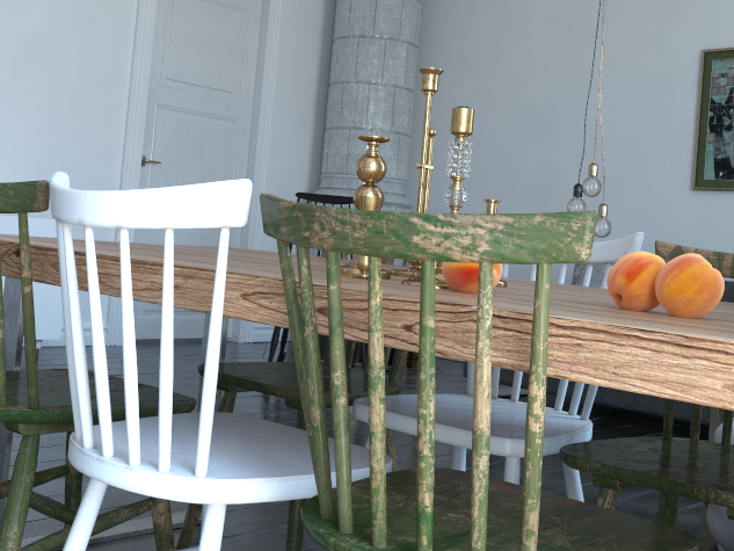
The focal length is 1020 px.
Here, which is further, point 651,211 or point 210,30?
point 210,30

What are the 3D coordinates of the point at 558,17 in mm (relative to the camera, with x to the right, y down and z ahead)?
(1239, -1666, 6533)

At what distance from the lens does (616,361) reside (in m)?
1.02

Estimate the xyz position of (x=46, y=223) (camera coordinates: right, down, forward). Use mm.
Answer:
(-1615, -263, 5107)

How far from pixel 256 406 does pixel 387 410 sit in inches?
99.0

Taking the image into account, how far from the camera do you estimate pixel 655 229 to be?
6072mm

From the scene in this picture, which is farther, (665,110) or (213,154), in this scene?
(213,154)

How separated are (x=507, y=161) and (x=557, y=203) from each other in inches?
18.9

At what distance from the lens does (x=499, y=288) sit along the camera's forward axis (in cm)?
183

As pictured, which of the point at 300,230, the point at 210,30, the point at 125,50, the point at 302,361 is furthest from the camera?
the point at 210,30

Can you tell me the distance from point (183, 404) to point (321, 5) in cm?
570

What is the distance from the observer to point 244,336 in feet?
22.6

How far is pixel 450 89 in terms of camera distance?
710 cm

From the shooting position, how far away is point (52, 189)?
147cm

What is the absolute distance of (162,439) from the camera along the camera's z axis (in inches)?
54.7

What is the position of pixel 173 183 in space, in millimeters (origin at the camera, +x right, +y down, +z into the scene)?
(-1230, -582, 6428)

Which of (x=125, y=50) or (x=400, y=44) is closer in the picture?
(x=125, y=50)

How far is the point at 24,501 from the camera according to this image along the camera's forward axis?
1745 mm

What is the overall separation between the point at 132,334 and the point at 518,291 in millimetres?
686

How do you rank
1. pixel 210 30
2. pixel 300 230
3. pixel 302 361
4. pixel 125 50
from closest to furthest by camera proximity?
1. pixel 300 230
2. pixel 302 361
3. pixel 125 50
4. pixel 210 30

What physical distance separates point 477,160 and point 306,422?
19.0 feet

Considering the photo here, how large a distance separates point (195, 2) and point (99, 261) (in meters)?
5.15

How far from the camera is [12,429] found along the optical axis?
176 centimetres
